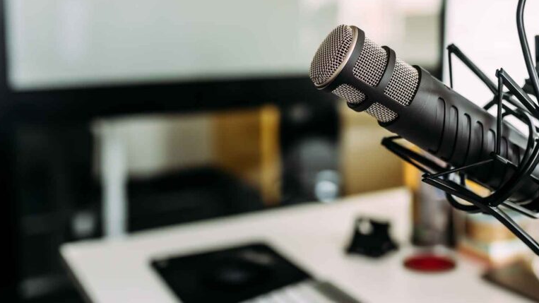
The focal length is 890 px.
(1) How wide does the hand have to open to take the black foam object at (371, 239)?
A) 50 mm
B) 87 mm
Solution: A
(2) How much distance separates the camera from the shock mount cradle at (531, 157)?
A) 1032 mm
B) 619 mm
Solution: B
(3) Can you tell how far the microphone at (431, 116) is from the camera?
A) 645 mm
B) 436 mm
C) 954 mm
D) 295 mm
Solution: A
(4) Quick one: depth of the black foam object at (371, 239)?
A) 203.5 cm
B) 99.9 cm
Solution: B
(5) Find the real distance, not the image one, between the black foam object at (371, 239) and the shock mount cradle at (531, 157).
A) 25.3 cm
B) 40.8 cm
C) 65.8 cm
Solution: B
